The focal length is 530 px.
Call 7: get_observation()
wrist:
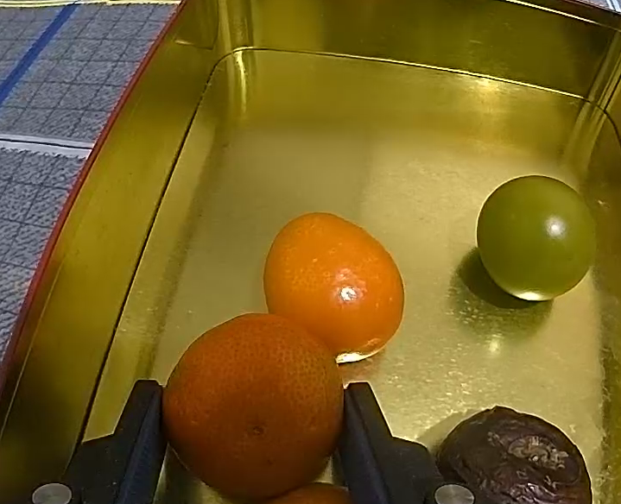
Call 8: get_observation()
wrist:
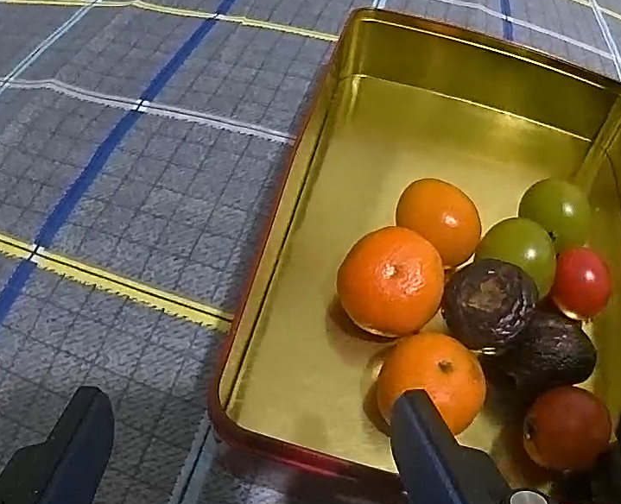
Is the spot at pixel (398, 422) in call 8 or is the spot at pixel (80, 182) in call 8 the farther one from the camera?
the spot at pixel (80, 182) in call 8

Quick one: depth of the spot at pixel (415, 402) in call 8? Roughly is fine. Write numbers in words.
four inches

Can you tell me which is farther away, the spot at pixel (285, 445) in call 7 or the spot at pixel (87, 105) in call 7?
the spot at pixel (87, 105) in call 7

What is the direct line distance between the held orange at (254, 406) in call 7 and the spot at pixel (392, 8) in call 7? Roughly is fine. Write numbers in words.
six inches

